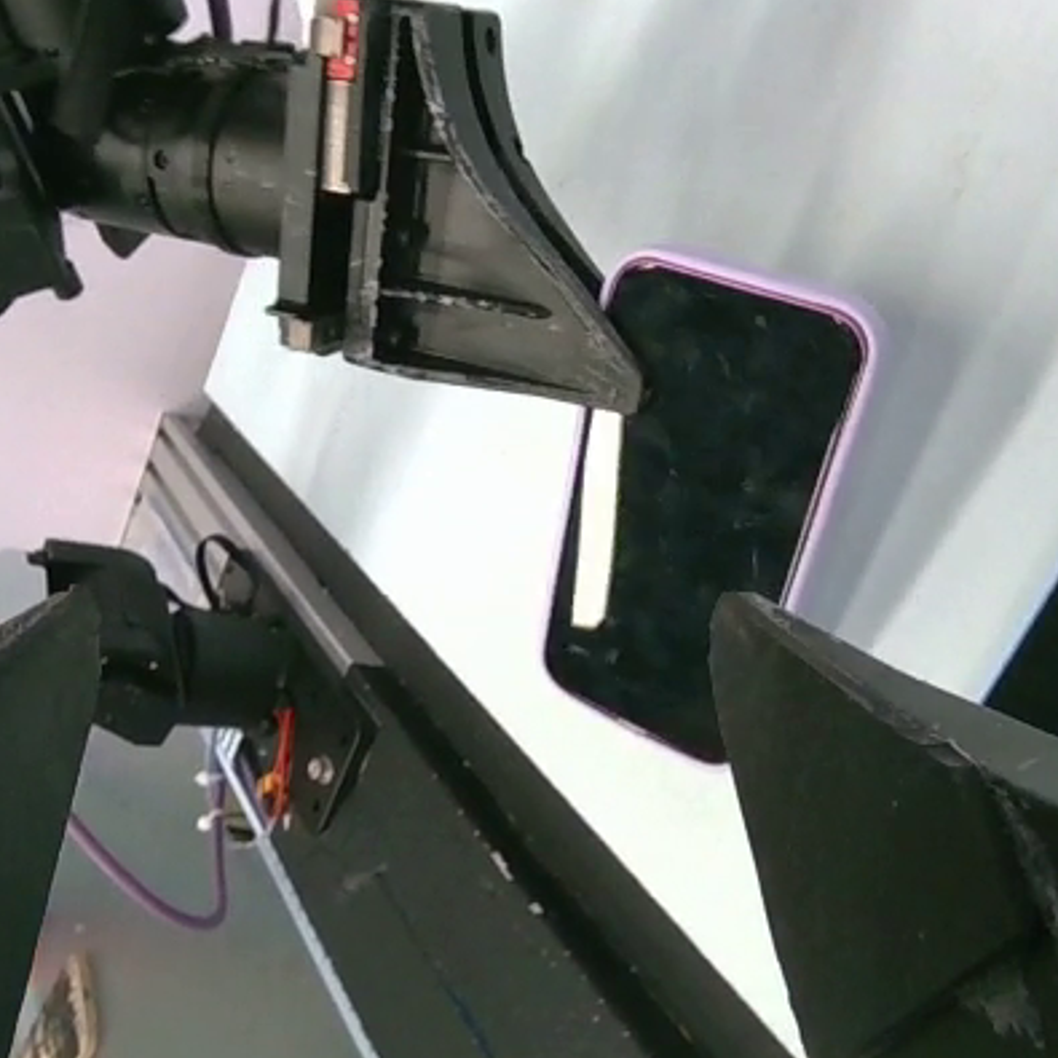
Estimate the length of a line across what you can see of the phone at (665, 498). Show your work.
Real size: about 6.9 cm
Opposite edges: (575, 474), (815, 539)
Size in pixels = sqrt((815 - 575)^2 + (539 - 474)^2) = 249 px
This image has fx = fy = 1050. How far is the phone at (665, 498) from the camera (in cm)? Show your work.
Distance = focal length * real size / size in pixels = 1050 * 6.9 / 249 = 29.1 cm
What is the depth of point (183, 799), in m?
0.690
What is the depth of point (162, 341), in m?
0.806
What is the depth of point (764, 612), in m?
0.132
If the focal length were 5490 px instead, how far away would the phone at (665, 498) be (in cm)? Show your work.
Distance = focal length * real size / size in pixels = 5490 * 6.9 / 249 = 152.1 cm
